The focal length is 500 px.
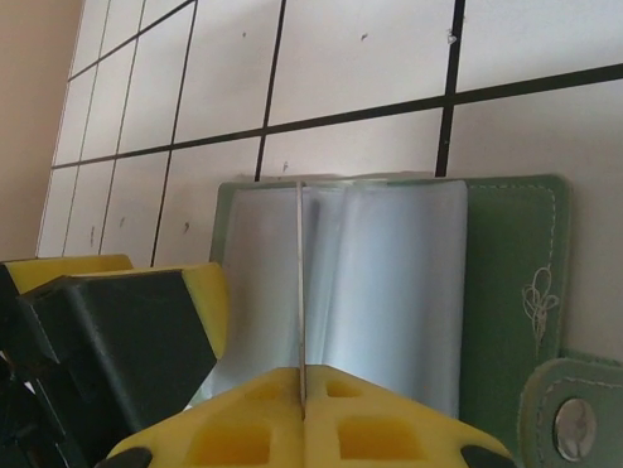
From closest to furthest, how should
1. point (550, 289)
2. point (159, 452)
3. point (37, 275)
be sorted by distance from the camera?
point (159, 452) < point (550, 289) < point (37, 275)

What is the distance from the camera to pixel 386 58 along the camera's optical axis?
17.8cm

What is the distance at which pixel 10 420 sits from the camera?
0.149m

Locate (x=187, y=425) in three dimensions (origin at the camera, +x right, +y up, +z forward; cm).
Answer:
(-1.7, -2.7, 7.0)

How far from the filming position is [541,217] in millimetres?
129

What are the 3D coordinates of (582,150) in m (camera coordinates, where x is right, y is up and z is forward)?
(0.067, 0.021, 0.125)

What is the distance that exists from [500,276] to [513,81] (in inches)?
2.17

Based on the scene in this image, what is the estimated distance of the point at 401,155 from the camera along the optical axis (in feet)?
0.549

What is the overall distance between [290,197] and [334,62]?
0.192 ft

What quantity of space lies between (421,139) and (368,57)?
0.148ft

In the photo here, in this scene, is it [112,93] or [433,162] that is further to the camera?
[112,93]

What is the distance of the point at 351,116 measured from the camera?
0.619 ft

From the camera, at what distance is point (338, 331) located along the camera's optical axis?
16.7 centimetres

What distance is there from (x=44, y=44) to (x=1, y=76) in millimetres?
63

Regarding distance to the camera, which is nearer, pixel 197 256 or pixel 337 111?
pixel 337 111

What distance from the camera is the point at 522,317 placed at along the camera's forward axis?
0.128 metres

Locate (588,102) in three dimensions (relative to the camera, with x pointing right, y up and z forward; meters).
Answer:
(0.069, 0.033, 0.125)

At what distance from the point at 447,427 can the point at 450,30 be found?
131mm

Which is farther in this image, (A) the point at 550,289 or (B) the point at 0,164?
(B) the point at 0,164

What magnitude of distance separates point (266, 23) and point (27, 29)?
0.476 meters

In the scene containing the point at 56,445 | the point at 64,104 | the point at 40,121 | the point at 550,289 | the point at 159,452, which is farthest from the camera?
the point at 40,121

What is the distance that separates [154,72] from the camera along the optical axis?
1.137ft

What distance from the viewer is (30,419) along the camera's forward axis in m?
0.153
